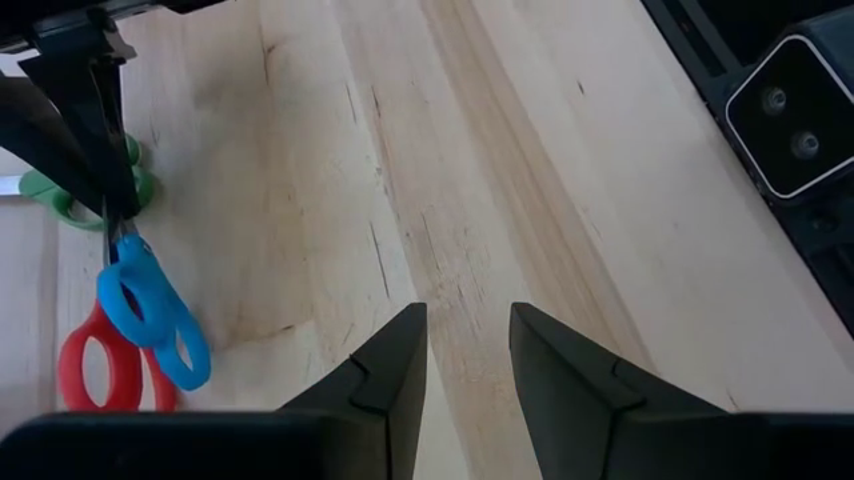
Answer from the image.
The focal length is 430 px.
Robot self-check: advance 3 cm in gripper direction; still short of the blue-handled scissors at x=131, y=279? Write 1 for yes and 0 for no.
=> 1
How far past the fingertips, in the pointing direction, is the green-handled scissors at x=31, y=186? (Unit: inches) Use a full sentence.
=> In the gripper's forward direction, the gap from the tips to the green-handled scissors at x=31, y=186 measures 5.1 in.
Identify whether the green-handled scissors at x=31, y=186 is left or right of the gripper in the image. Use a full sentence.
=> In the photo, the green-handled scissors at x=31, y=186 is found to the left of the gripper.
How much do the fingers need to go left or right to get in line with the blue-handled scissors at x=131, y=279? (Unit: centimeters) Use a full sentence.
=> The left/right gap between the gripper fingers and the blue-handled scissors at x=131, y=279 measures 13.0 cm to the left.
